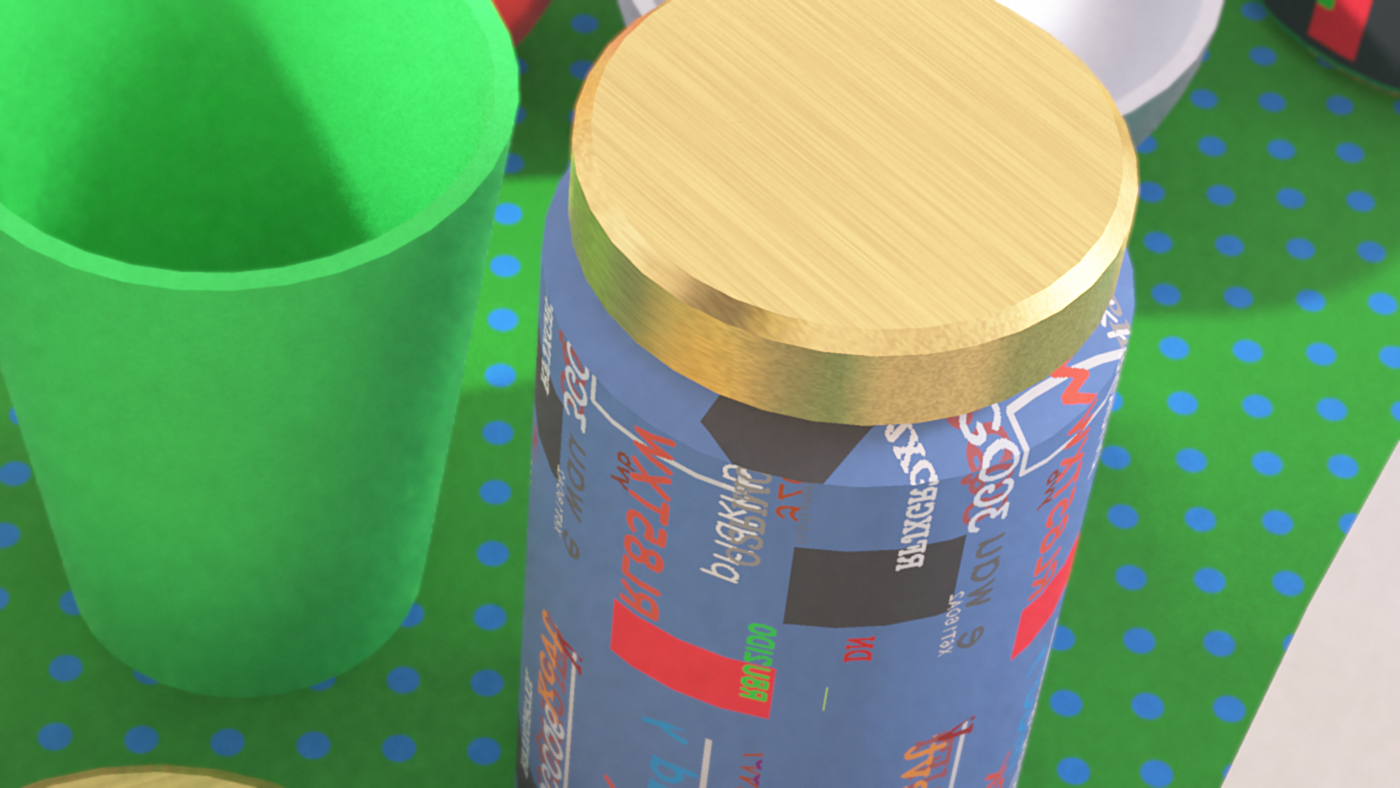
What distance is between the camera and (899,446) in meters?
0.345

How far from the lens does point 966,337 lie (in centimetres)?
33.5

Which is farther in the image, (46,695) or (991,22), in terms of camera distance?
(46,695)

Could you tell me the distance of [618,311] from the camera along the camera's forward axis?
348 millimetres

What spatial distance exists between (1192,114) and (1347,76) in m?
0.032

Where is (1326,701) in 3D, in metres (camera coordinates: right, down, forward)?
(0.042, 0.021, 0.214)

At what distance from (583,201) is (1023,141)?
50 mm

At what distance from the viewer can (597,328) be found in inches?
13.95

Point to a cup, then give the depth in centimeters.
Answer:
(256,392), 39.7 centimeters

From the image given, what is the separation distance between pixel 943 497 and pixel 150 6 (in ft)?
0.486

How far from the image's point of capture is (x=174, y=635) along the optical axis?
17.54 inches

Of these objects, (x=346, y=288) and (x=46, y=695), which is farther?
(x=46, y=695)

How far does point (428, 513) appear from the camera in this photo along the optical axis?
453 mm

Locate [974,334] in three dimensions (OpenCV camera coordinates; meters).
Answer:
(0.029, -0.006, 0.335)

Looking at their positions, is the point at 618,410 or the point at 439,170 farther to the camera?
the point at 439,170

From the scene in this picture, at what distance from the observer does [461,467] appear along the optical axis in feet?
1.609

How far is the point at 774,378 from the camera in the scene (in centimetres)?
33.8

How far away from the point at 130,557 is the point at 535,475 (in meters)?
0.074
